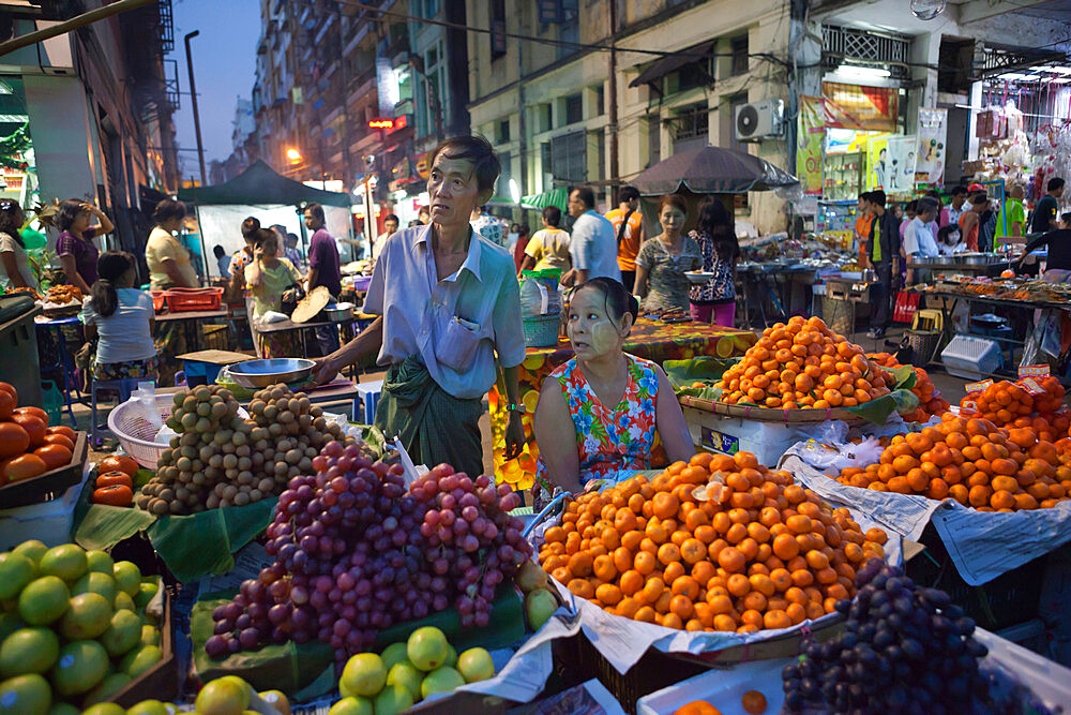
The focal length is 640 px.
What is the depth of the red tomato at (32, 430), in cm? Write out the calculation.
Edge pixels: (18, 412), (36, 446)
Actual span ≈ 11.1 cm
Span in pixels = √((36 - 18)² + (446 - 412)²) = 38 px
Distance = focal length × actual span / span in pixels = 640 × 11.1 / 38 = 186.9 cm
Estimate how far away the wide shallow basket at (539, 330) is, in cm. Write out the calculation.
Edge pixels: (523, 330), (559, 330)
Actual span ≈ 23.2 cm
Span in pixels = 559 - 523 = 36 px
Distance = focal length × actual span / span in pixels = 640 × 23.2 / 36 = 412.4 cm
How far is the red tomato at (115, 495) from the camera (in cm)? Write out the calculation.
Edge pixels: (93, 492), (133, 496)
Actual span ≈ 11.9 cm
Span in pixels = √((133 - 93)² + (496 - 492)²) = 40 px
Distance = focal length × actual span / span in pixels = 640 × 11.9 / 40 = 190.4 cm
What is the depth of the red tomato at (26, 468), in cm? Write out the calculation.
Edge pixels: (0, 473), (43, 459)
Actual span ≈ 11.8 cm
Span in pixels = √((43 - 0)² + (473 - 459)²) = 45 px
Distance = focal length × actual span / span in pixels = 640 × 11.8 / 45 = 167.8 cm
